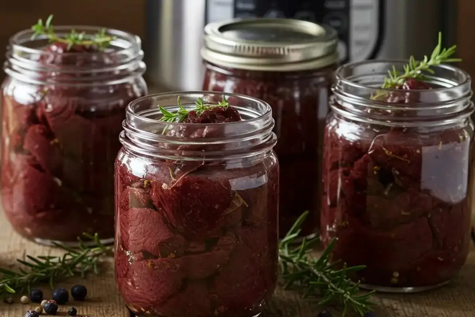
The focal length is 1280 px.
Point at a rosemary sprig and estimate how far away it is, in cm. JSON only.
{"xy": [417, 68], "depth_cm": 75.5}
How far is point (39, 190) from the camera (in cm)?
80.2
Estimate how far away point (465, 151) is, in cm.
74.3
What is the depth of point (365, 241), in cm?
74.8
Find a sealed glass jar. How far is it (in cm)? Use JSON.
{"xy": [287, 90], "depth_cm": 79.4}
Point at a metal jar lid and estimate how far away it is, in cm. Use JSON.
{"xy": [270, 44], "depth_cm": 79.2}
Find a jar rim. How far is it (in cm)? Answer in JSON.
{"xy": [197, 134], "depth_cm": 67.6}
